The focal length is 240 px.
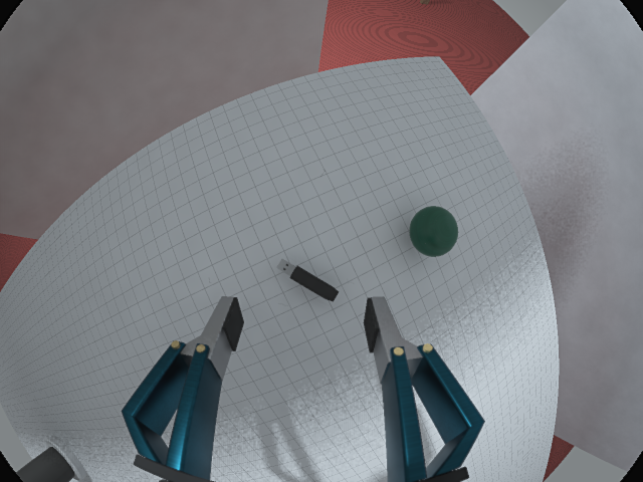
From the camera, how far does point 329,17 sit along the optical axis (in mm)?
1188

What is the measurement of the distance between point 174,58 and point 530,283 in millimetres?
719

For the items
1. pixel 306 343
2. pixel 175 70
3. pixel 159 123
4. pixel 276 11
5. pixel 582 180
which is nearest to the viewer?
pixel 306 343

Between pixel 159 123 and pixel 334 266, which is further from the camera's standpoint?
pixel 159 123

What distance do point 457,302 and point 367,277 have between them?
0.306 ft

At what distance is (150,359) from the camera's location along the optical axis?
0.157 meters

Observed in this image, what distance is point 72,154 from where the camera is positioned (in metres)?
0.345

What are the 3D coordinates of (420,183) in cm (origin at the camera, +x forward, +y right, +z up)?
(19.7, 8.9, 5.2)

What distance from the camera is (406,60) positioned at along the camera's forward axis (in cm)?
21.5

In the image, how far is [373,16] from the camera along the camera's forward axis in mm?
1234

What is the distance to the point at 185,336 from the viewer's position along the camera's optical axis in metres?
0.164

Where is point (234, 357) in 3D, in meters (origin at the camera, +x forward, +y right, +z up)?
(0.167, -0.070, -0.094)

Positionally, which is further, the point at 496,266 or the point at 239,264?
the point at 496,266

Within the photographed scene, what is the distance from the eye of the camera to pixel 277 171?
0.186m

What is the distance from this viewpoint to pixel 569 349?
1.102 ft

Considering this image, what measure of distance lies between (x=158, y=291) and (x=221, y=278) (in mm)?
62

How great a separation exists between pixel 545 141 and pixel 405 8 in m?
2.146

